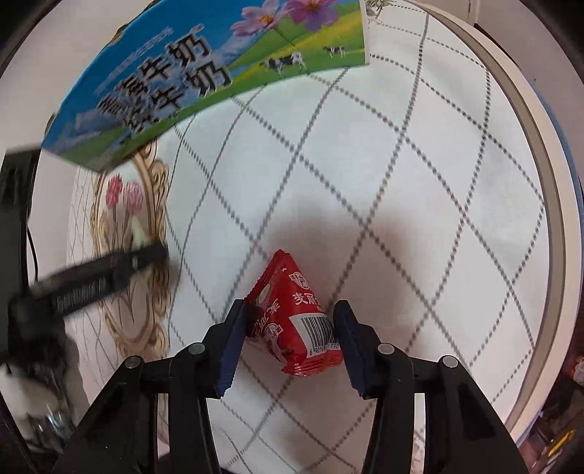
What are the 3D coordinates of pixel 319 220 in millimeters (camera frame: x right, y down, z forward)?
(15, -14, 121)

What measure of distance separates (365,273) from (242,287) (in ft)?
0.24

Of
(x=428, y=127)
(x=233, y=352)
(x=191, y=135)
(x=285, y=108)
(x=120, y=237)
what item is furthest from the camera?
(x=120, y=237)

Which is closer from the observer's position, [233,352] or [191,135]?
[233,352]

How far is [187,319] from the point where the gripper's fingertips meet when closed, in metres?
0.09

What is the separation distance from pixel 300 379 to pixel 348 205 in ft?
0.35

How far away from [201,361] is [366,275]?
0.09 meters

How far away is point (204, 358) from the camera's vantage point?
0.231 feet

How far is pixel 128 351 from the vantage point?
7.43 inches

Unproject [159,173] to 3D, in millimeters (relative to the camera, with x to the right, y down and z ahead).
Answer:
(-122, -67, 174)

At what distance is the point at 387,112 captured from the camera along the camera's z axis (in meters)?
0.11

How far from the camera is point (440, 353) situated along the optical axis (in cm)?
9.5

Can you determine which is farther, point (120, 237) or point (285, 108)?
point (120, 237)

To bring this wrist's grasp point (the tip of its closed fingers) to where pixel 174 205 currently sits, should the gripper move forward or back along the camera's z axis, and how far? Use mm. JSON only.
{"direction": "forward", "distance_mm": 33}

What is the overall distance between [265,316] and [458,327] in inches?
4.17

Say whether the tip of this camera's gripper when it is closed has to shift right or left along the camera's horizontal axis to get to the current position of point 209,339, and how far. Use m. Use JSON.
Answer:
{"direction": "left", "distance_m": 0.035}

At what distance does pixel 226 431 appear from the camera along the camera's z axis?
139 mm

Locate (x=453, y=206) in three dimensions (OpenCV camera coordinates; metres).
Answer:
(0.089, -0.022, 0.099)

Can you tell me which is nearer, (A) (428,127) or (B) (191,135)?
(A) (428,127)

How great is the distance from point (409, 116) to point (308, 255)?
107mm

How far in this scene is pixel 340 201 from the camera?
0.12 m

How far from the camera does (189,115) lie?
0.535 feet

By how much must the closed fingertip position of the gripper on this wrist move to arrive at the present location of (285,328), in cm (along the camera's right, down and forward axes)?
(-0.4, 0.0, -3.3)

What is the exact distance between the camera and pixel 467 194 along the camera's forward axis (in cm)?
9.6

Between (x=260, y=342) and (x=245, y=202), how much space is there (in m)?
0.08

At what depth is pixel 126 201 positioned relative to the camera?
0.20 metres

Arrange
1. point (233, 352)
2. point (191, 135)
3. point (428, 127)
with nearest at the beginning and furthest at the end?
1. point (233, 352)
2. point (428, 127)
3. point (191, 135)
